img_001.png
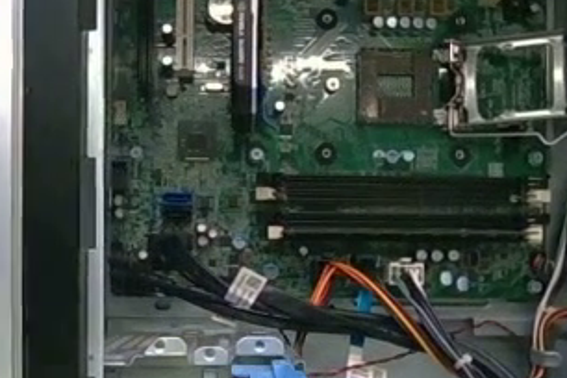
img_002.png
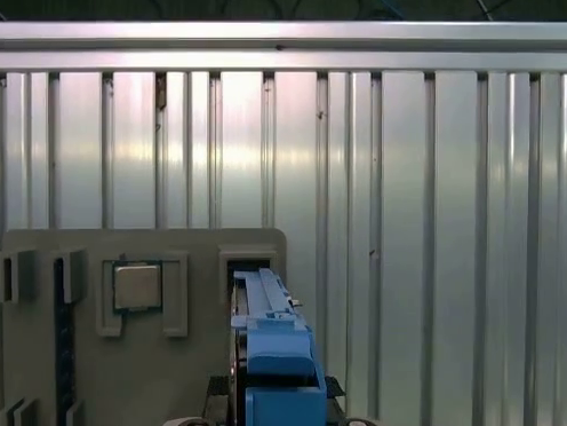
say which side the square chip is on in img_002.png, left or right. Left.
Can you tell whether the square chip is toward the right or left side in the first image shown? Right.
